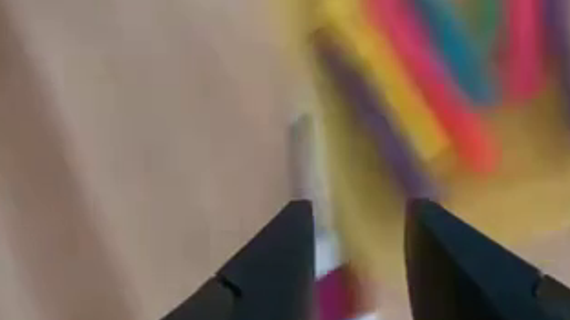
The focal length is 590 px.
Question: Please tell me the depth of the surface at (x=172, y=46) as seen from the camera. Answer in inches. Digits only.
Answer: 10.0

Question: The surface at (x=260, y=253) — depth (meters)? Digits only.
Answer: 0.082

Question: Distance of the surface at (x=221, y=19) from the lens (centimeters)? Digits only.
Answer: 25.1

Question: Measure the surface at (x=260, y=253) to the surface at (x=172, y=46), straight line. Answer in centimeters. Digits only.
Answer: 18.7

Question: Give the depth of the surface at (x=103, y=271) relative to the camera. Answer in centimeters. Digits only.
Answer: 25.4

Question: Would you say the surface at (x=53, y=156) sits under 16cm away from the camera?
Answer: no

